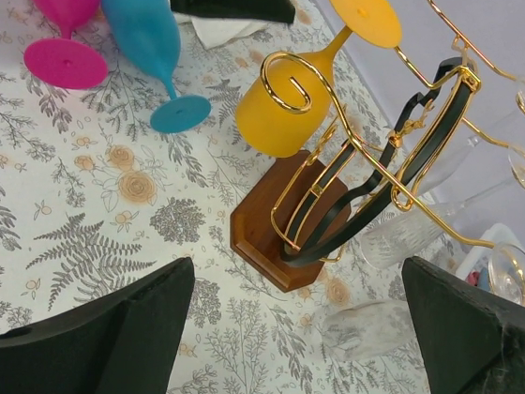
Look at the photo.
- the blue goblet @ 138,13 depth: 42.4 centimeters
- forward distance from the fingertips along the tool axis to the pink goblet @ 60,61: 28.2 centimeters
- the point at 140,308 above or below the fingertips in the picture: Below
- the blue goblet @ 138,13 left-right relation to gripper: Left
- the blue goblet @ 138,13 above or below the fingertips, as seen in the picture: Above
